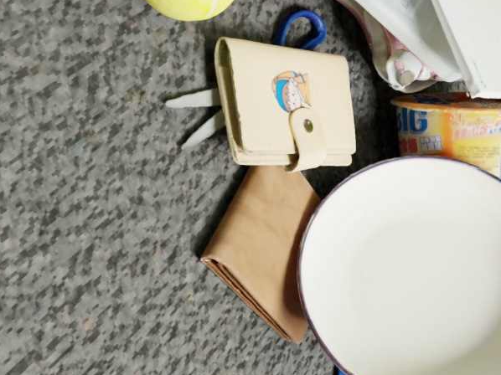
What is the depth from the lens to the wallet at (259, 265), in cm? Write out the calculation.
Edges: (284, 167), (285, 339)
Real span parallel to the image plane ~ 12.0 cm
Span in the image = sqrt((285 - 284)**2 + (339 - 167)**2) = 172 px
Focal length ~ 770 px
Depth = focal length * real span / span in the image = 770 * 12.0 / 172 = 53.7 cm
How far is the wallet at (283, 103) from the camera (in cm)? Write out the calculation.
Edges: (220, 104), (352, 104)
Real span parallel to the image plane ~ 9.0 cm
Span in the image = 352 - 220 = 132 px
Depth = focal length * real span / span in the image = 770 * 9.0 / 132 = 52.5 cm
